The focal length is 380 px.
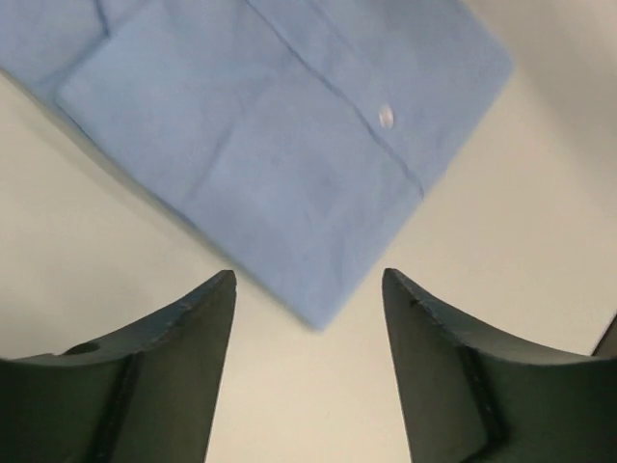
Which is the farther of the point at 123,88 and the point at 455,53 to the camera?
the point at 455,53

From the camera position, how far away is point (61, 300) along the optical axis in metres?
0.204

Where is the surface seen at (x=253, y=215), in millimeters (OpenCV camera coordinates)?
(-35, -8, 233)

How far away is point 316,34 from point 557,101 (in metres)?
0.238

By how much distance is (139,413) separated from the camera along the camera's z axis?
0.223 ft

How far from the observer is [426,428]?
9.5 cm

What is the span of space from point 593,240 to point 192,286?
0.358 meters

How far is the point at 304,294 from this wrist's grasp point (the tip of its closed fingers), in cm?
9.8

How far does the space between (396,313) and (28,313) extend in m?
0.194

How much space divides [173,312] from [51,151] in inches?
6.44

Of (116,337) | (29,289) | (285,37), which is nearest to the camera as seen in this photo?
(116,337)

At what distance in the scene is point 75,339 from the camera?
205 millimetres

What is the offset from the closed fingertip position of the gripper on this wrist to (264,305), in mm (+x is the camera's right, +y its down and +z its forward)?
(-27, 31, 91)

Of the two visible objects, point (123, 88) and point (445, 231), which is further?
point (445, 231)

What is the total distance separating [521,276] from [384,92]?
7.61 inches

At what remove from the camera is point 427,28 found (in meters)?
0.284

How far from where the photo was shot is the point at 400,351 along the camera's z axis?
0.121 metres

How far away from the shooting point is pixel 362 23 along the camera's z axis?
0.263 meters

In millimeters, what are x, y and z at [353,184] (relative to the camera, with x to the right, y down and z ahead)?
(30, -30, 256)

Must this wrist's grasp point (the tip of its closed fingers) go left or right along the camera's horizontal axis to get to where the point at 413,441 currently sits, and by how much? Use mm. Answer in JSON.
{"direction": "right", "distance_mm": 32}

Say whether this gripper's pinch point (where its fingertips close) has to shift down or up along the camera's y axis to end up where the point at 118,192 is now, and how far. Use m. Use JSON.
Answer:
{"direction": "up", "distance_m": 0.038}

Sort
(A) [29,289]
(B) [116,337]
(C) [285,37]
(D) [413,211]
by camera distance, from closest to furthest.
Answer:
(B) [116,337], (A) [29,289], (C) [285,37], (D) [413,211]

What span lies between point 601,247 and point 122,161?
410 mm

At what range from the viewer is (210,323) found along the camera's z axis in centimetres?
11.4

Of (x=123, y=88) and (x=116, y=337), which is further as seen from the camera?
(x=123, y=88)

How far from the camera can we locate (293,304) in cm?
24.2

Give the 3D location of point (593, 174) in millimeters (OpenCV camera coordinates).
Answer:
(268, -51, 351)
